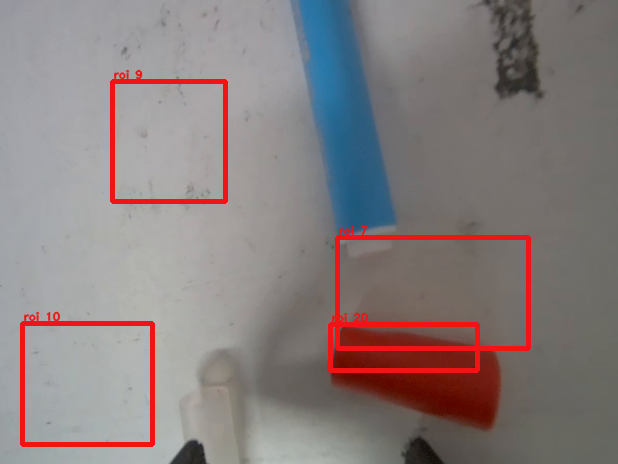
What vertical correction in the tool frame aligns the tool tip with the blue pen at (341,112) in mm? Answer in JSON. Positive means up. {"up_mm": 78}
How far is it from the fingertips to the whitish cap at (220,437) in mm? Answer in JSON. {"value_mm": 34}
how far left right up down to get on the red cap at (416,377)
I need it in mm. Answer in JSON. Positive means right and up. {"right_mm": 29, "up_mm": 22}
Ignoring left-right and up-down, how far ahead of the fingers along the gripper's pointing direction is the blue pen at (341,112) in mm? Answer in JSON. {"value_mm": 31}
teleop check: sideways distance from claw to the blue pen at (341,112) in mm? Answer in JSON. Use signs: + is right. {"right_mm": 10}
